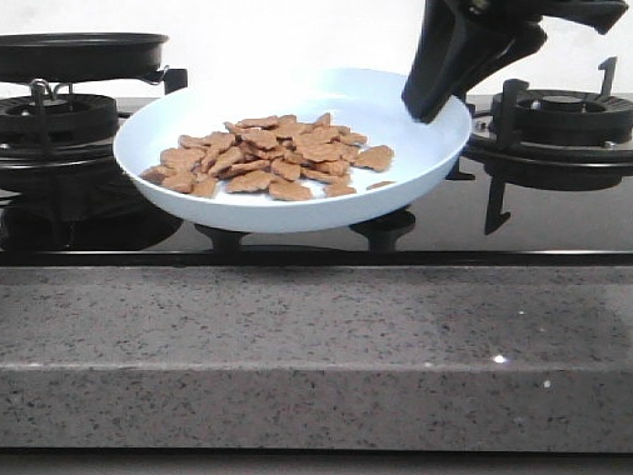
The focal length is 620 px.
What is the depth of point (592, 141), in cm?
46.6
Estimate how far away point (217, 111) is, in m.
0.39
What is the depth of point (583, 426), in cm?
24.0
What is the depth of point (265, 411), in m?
0.24
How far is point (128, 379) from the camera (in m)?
0.23
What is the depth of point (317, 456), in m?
0.28
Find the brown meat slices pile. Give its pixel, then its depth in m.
(299, 158), 0.302 m
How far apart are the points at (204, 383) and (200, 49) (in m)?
0.62
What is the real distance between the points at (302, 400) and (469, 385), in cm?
6.4
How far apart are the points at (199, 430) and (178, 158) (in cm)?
14.1
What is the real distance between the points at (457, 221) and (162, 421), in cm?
32.2
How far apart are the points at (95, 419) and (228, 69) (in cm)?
61.4
